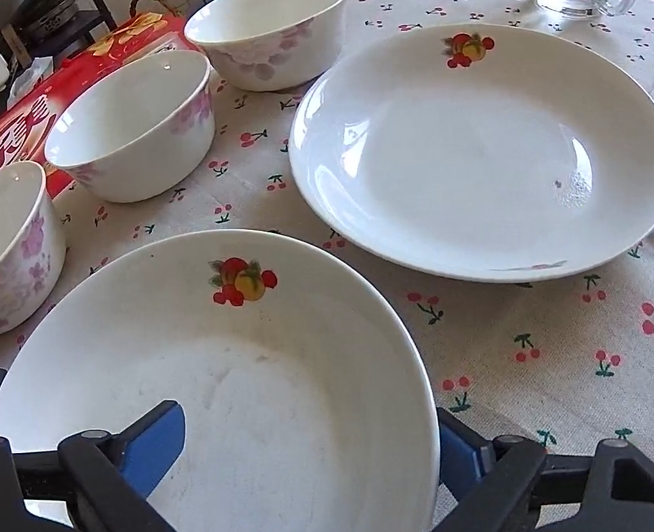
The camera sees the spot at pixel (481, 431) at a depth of 6.2 inches.
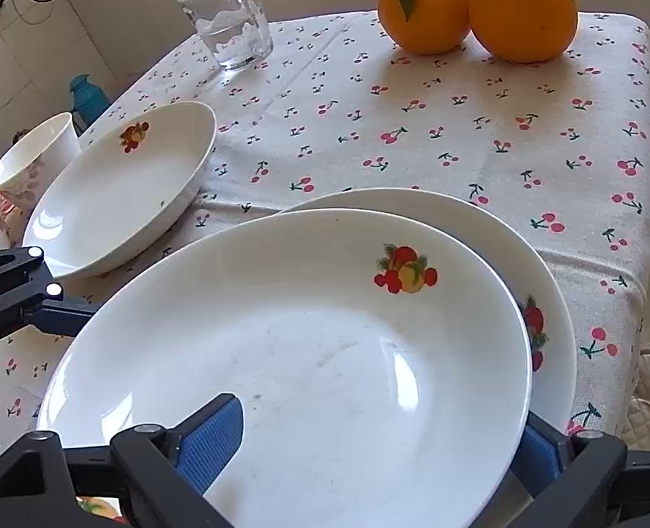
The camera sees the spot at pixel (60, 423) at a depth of 6.1 inches.
